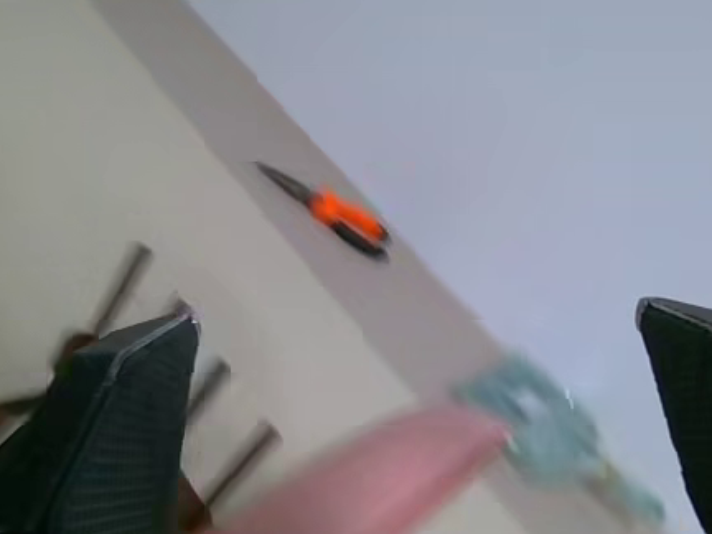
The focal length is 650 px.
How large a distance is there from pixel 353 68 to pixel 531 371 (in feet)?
1.26

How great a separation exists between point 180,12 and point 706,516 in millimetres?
891

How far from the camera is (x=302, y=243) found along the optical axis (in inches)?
24.88

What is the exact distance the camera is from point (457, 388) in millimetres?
570

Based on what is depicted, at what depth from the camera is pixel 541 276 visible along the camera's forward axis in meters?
0.65

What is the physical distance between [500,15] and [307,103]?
0.24 meters

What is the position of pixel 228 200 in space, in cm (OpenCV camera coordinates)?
(-11.8, -6.1, 60.6)

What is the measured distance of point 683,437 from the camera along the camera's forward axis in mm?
90

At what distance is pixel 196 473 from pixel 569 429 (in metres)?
0.38

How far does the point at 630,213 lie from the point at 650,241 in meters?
0.03

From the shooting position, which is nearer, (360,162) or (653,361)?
(653,361)

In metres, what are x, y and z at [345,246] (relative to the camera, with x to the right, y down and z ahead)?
(-0.011, -0.021, 0.685)

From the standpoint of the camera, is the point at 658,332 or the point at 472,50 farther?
the point at 472,50

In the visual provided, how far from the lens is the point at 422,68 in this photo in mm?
700

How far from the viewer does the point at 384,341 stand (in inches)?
22.68

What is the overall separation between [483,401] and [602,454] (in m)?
0.13

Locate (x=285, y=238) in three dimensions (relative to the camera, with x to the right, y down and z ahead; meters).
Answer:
(-0.066, -0.027, 0.619)

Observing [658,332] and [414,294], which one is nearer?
[658,332]

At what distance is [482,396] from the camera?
1.879 feet

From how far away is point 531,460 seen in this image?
0.55 meters

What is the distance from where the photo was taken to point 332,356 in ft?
1.66
